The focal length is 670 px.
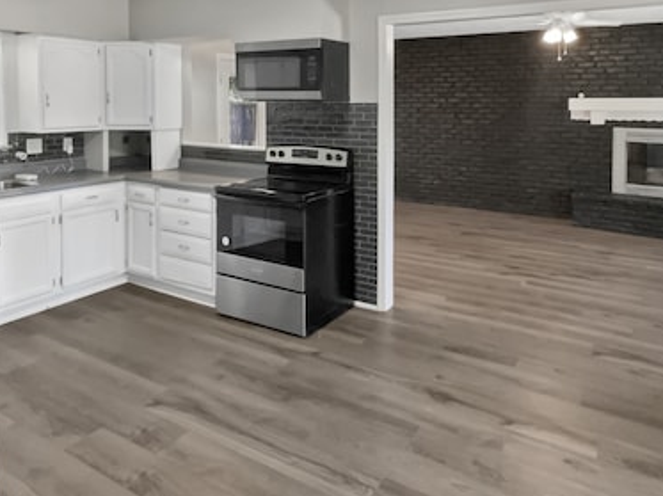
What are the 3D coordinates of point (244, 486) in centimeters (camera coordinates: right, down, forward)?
(-34, 94, 258)

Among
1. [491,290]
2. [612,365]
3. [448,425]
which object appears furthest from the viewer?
[491,290]

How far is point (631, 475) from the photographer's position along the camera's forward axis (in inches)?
105

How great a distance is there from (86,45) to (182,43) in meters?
0.76

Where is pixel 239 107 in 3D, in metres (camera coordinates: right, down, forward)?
(-0.84, -1.27, 6.17)

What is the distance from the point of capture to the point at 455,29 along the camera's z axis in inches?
228

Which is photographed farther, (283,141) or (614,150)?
(614,150)

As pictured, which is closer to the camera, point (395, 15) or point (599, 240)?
point (395, 15)

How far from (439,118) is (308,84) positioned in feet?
18.8

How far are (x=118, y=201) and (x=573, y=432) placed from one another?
3.72 m

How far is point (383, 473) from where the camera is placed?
2.69 meters

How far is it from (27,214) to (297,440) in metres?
2.64

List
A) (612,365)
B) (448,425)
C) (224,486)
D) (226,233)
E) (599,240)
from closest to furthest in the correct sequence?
(224,486) < (448,425) < (612,365) < (226,233) < (599,240)

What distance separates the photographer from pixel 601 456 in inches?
111

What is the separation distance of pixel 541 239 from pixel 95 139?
4864mm

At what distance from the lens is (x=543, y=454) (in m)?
2.85

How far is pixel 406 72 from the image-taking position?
10131 mm

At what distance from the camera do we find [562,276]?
5994 mm

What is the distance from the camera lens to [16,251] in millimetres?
4458

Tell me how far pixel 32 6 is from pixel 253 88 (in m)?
1.73

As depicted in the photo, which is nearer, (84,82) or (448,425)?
(448,425)

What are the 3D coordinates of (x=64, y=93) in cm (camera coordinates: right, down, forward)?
(-198, -114, 504)

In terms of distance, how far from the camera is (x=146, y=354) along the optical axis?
157 inches
